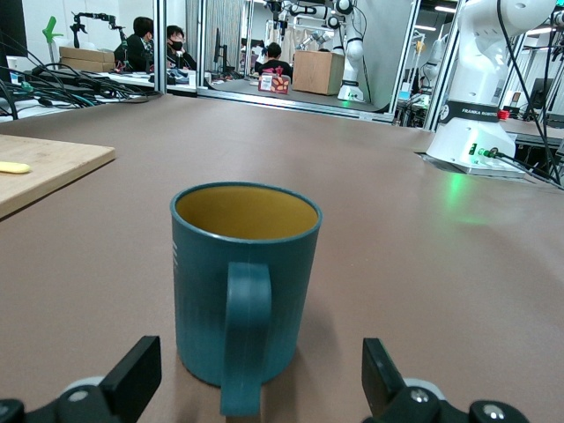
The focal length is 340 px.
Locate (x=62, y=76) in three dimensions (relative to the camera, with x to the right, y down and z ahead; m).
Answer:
(-0.746, -0.466, 1.133)

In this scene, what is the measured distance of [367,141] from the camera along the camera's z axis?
3.296 ft

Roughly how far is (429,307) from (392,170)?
0.472m

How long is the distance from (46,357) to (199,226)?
0.113 meters

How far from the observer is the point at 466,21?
74.5cm

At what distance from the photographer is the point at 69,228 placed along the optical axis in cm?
32.7

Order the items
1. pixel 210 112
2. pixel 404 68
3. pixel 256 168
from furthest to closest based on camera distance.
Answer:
pixel 404 68, pixel 210 112, pixel 256 168

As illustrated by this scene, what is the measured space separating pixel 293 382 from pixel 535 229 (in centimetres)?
46.4

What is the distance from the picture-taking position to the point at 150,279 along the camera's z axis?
0.888ft

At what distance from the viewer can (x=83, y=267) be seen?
274 millimetres

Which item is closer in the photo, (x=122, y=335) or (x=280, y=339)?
(x=280, y=339)

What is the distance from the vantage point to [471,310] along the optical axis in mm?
286

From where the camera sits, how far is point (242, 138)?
81.4 centimetres

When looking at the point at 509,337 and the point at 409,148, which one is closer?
the point at 509,337

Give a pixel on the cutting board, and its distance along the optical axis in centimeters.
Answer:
[45, 172], 40.9 centimeters

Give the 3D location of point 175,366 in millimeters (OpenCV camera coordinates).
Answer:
(-64, 89, 200)

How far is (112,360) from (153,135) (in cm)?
62.4

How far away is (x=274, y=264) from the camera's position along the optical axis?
0.519 ft
